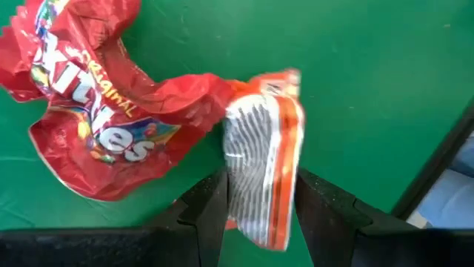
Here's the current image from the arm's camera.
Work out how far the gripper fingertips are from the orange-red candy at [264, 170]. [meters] That's about 0.019 m.
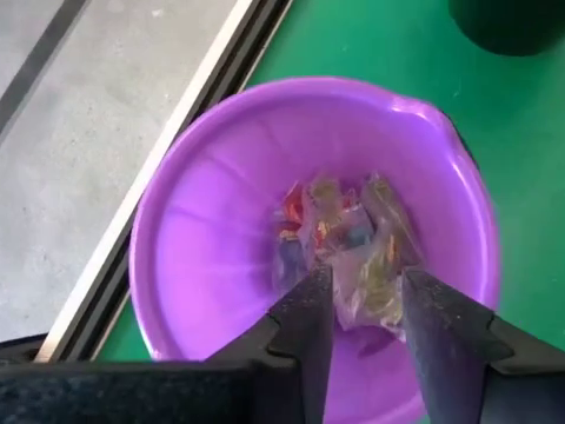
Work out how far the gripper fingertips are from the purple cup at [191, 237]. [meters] That's about 0.132 m.
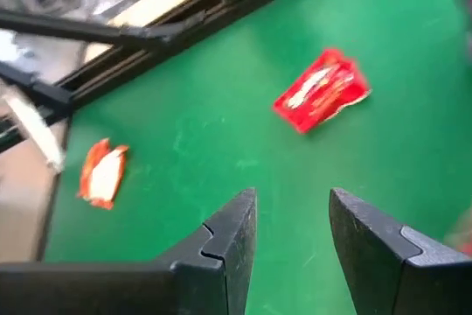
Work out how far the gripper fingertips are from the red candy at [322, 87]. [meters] That's about 0.171 m.
